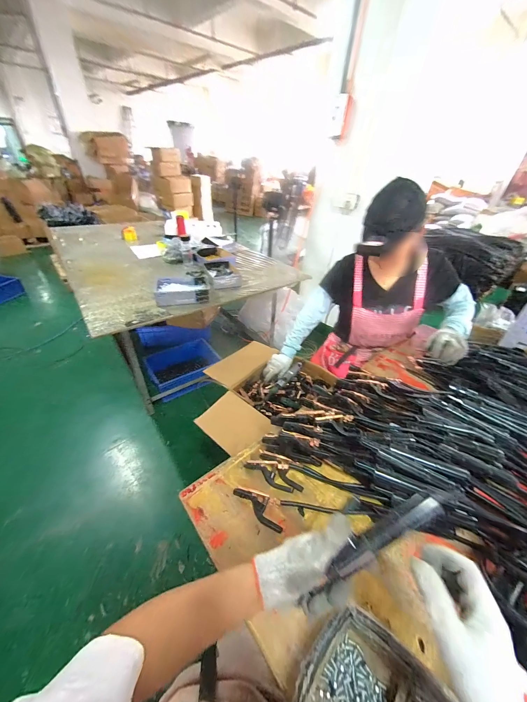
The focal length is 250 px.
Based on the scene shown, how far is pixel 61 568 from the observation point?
3.438ft

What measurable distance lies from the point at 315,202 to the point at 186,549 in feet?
8.33

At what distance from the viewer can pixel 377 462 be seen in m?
0.54

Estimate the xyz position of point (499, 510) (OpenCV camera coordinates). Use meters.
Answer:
(0.465, 0.314, 0.497)

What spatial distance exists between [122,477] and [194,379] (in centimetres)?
68.1

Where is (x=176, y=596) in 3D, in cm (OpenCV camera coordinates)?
(-10.7, 30.3, 31.2)

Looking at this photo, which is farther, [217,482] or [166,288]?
[166,288]

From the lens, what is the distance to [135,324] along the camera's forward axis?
110.9 centimetres

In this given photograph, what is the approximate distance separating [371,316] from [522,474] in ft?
2.00

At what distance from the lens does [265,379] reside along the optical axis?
1.11 m

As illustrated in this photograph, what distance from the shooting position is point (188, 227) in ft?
6.73

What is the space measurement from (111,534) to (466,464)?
1.41 metres

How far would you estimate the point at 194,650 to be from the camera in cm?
29.4

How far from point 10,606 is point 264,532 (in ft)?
4.03

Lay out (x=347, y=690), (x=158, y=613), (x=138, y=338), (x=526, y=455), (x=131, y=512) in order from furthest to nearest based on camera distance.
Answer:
(x=138, y=338) > (x=131, y=512) > (x=526, y=455) > (x=347, y=690) > (x=158, y=613)

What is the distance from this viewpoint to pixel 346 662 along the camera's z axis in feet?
1.20

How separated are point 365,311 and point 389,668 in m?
0.90

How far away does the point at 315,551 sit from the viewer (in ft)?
1.00

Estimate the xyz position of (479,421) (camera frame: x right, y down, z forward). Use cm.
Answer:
(55.7, 18.3, 65.2)

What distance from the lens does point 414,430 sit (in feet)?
2.07

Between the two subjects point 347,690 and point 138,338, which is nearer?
point 347,690

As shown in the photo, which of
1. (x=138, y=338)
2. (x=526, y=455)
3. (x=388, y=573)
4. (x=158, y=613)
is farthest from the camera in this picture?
(x=138, y=338)

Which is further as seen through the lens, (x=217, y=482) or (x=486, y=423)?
(x=486, y=423)
